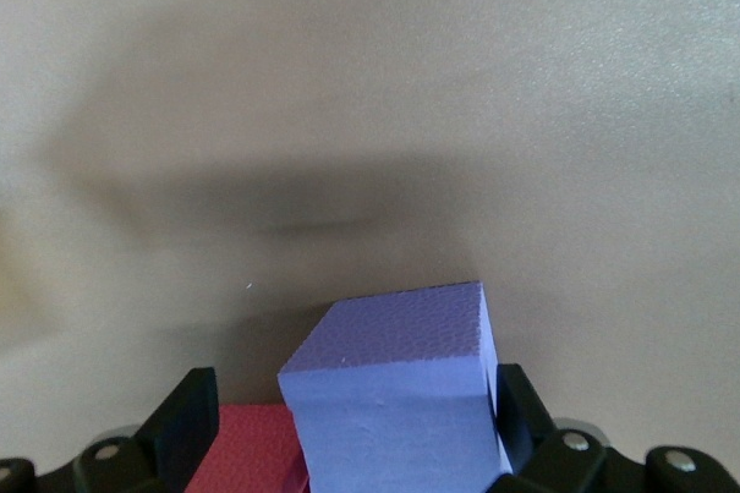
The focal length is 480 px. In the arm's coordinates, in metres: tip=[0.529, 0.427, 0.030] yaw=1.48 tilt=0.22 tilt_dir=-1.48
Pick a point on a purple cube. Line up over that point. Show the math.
Purple cube: at (398, 395)
Where the gripper would land: (356, 373)
Error right in the image ≈ 0.020 m
Error up in the image ≈ 0.011 m (as if seen from straight overhead; perspective puts the point's pixel below the landing spot)
Image right, in the arm's axes = (cos(yaw), sin(yaw)) = (cos(1.48), sin(1.48)) = (0.091, 0.996)
Image up, in the arm's axes = (-sin(yaw), cos(yaw)) = (-0.996, 0.091)
Move = error right × image right + error up × image up = 0.020 × (0.091, 0.996) + 0.011 × (-0.996, 0.091) = (-0.009, 0.021) m
Goal = tip + move = (0.529, 0.427) + (-0.009, 0.021) = (0.520, 0.448) m
Length of the move = √((-0.009)² + 0.021²) = 0.023 m
Lined up to begin with (within 0.02 m)? 0.023 ≥ 0.02, so no
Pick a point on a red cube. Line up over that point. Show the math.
Red cube: at (245, 450)
Where the gripper would land: (356, 373)
Error right in the image ≈ -0.045 m
Error up in the image ≈ -0.036 m
Image right, in the arm's axes = (cos(yaw), sin(yaw)) = (cos(1.48), sin(1.48)) = (0.091, 0.996)
Image up, in the arm's axes = (-sin(yaw), cos(yaw)) = (-0.996, 0.091)
Move = error right × image right + error up × image up = -0.045 × (0.091, 0.996) + (-0.036) × (-0.996, 0.091) = (0.032, -0.048) m
Goal = tip + move = (0.529, 0.427) + (0.032, -0.048) = (0.561, 0.379) m
Length of the move = √(0.032² + (-0.048)²) = 0.058 m
Lined up to begin with (within 0.02 m)? 0.058 ≥ 0.02, so no
